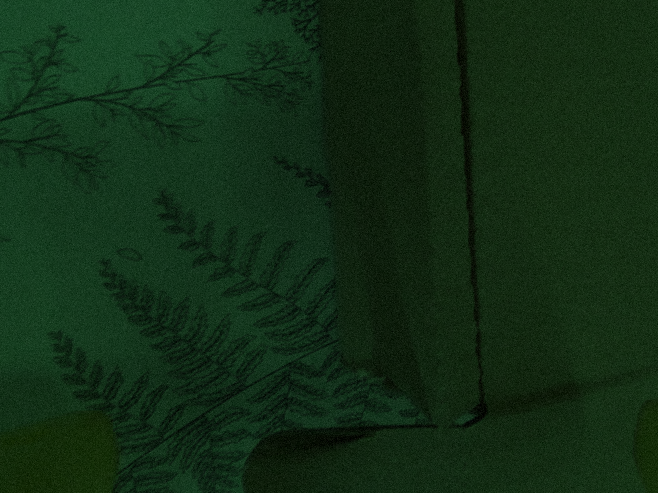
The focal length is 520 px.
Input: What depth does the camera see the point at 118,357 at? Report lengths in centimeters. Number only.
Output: 11.9
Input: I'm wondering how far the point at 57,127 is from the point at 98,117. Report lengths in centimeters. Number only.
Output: 0.8
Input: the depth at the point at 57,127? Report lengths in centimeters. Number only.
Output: 11.3
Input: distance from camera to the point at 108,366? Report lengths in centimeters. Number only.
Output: 11.8
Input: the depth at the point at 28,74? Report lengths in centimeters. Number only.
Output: 11.1
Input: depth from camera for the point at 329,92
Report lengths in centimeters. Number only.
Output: 13.1
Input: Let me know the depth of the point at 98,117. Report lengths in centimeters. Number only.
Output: 11.6
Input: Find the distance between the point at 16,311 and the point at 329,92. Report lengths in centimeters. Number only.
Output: 8.6
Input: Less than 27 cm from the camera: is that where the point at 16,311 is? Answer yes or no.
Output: Yes
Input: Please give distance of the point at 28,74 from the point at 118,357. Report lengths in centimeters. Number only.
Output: 6.3
